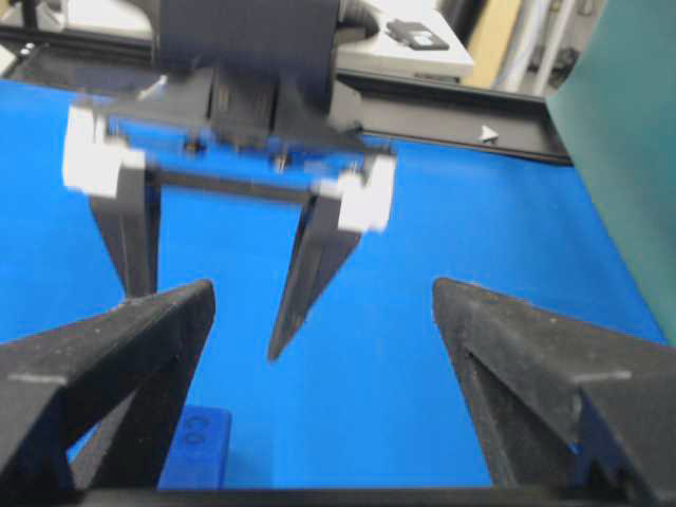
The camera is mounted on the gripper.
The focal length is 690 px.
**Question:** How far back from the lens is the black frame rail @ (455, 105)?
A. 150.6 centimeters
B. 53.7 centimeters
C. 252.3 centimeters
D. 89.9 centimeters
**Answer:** D. 89.9 centimeters

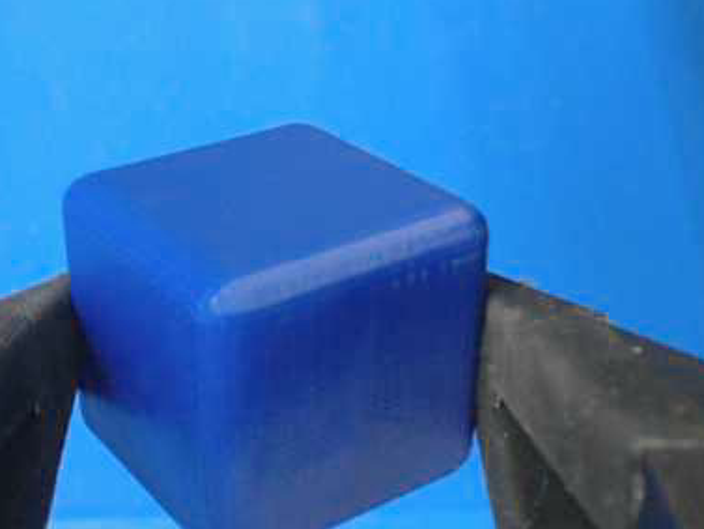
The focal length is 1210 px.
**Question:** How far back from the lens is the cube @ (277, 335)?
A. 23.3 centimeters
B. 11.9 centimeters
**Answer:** B. 11.9 centimeters

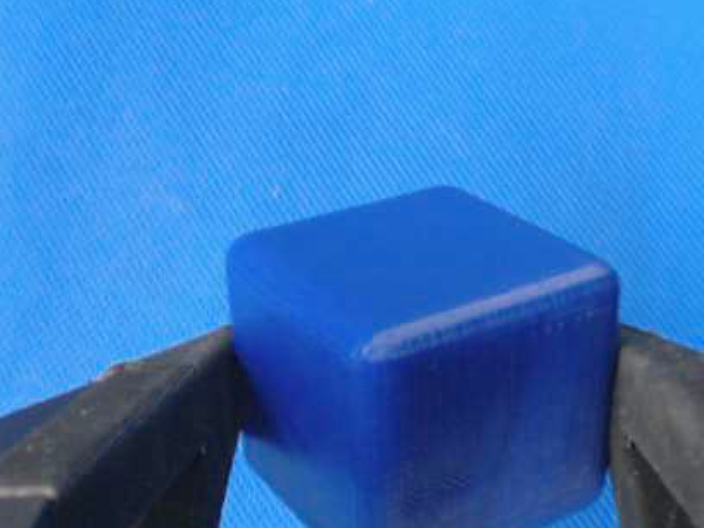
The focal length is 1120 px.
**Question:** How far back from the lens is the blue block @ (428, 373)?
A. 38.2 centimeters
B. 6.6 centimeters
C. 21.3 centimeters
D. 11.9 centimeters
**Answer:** D. 11.9 centimeters

